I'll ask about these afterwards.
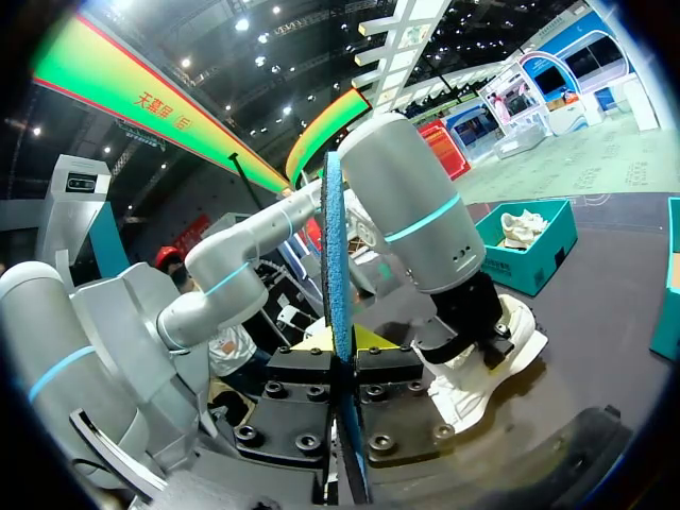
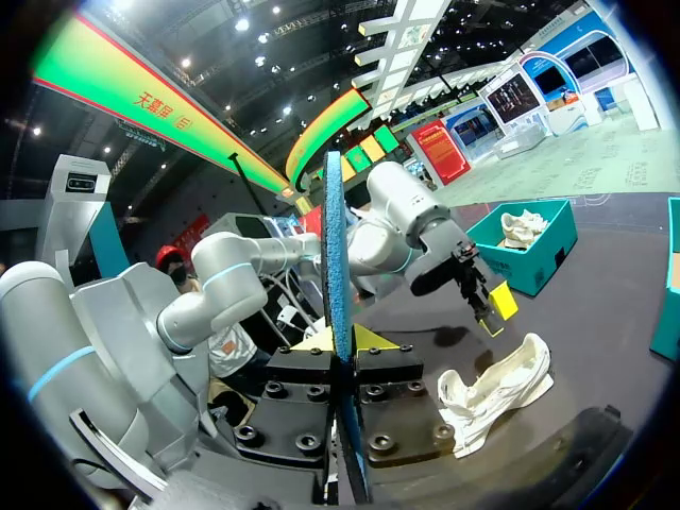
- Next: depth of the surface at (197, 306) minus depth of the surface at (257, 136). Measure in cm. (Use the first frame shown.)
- about -633 cm
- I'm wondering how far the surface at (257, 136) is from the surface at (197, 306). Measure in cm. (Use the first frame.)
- about 787 cm
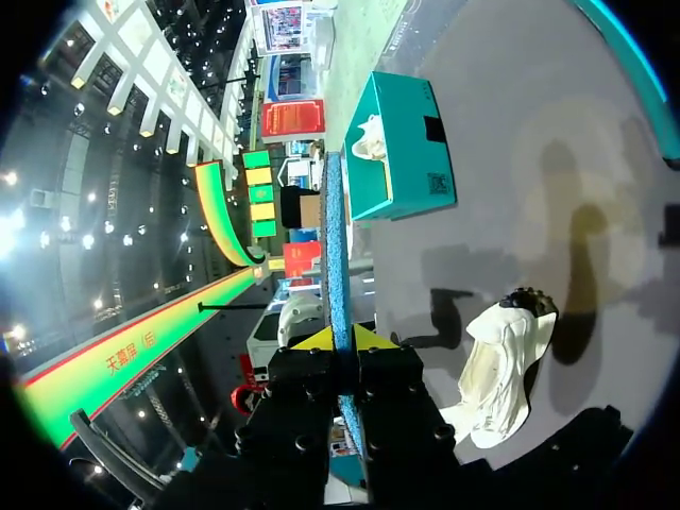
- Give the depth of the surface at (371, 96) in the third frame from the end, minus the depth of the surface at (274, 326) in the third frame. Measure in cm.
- 139 cm
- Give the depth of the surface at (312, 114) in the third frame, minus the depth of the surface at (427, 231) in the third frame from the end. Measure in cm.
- 643 cm
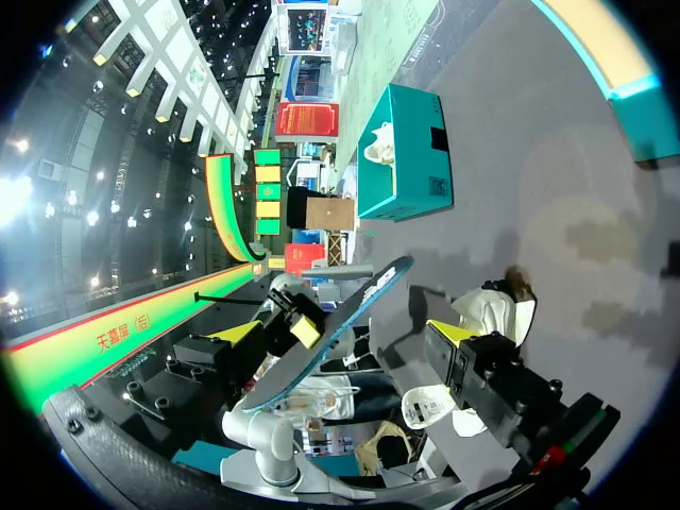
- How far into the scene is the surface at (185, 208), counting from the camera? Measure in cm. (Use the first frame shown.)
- about 639 cm
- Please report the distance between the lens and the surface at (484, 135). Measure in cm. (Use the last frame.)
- about 33 cm
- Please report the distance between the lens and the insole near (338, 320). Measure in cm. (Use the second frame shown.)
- about 9 cm
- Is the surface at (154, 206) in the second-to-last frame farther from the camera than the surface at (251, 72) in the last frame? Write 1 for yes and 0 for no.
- 0
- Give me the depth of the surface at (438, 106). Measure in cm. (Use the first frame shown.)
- about 771 cm
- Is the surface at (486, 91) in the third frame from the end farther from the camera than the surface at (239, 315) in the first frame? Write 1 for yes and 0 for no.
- 1
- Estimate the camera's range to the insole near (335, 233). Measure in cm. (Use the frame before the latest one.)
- about 10 cm
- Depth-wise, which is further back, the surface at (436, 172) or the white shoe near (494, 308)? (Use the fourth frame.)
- the surface at (436, 172)
